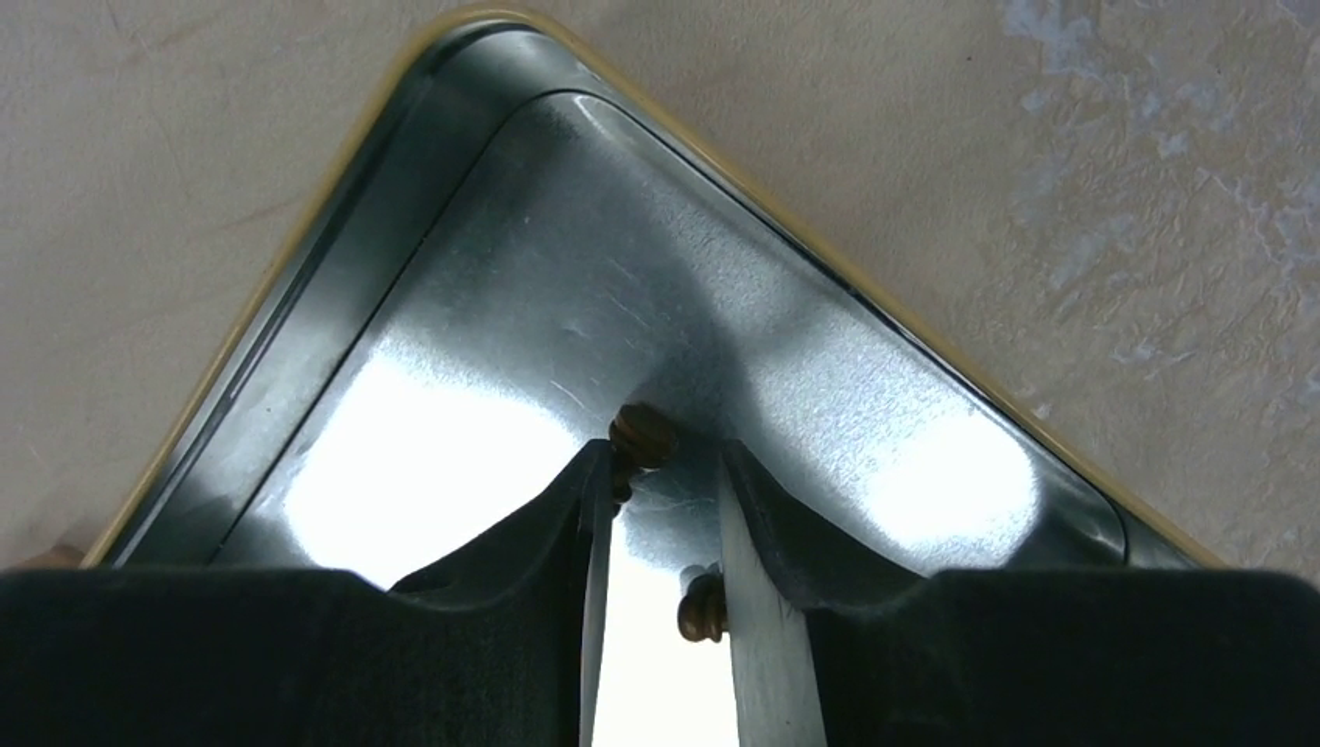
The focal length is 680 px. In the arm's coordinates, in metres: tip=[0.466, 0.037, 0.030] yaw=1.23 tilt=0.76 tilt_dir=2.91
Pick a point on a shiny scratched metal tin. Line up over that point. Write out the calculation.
Shiny scratched metal tin: at (542, 273)
Going straight down, the gripper lands at: (670, 442)
Error right in the image ≈ -0.031 m
Error up in the image ≈ 0.039 m
Image right, in the arm's axes = (cos(yaw), sin(yaw)) = (cos(1.23), sin(1.23)) = (0.334, 0.942)
Image up, in the arm's axes = (-sin(yaw), cos(yaw)) = (-0.942, 0.334)
Move = error right × image right + error up × image up = -0.031 × (0.334, 0.942) + 0.039 × (-0.942, 0.334) = (-0.047, -0.016) m
New position = tip + move = (0.466, 0.037) + (-0.047, -0.016) = (0.419, 0.021) m
Distance to move = √((-0.047)² + (-0.016)²) = 0.050 m
Lined up already (within 0.02 m)? 0.050 ≥ 0.02, so no
